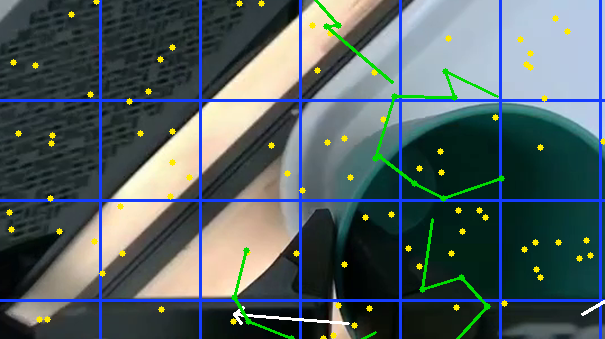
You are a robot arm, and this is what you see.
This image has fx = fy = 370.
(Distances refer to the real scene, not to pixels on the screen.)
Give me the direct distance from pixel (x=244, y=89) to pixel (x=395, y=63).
Around 8 cm
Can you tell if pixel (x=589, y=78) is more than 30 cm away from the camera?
No
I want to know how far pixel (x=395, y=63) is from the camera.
Around 19 cm
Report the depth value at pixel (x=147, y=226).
Around 19 cm
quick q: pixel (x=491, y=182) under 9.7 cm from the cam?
No
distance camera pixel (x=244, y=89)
Around 19 cm
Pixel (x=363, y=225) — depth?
Around 9 cm
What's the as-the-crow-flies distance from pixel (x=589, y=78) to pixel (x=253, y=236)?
Around 21 cm
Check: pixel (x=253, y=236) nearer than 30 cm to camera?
Yes
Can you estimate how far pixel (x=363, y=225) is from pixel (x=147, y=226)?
Around 14 cm
